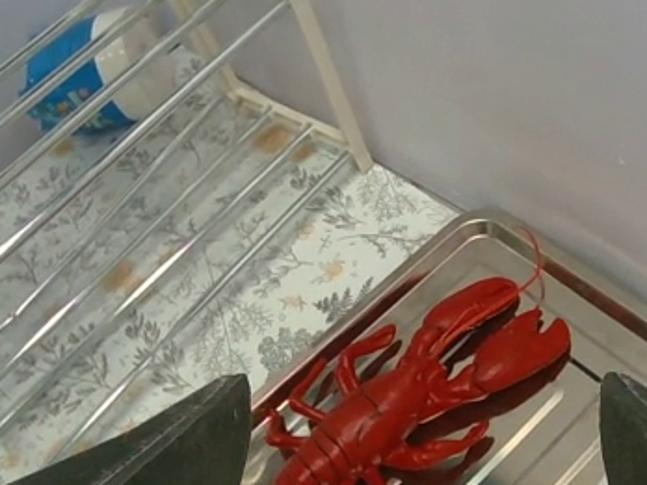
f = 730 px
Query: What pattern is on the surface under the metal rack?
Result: It has a printed pattern of grey leafy sprigs with some tan or orange motifs on a white background.
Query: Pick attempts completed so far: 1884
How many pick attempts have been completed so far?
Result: 1884 pick attempts
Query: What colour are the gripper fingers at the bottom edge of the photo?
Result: Black or dark grey
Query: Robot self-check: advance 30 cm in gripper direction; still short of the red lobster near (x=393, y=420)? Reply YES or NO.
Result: NO.
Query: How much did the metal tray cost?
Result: I can't tell the tray's price from the photo.
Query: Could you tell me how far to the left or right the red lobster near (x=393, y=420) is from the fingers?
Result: Left 2.5 cm.
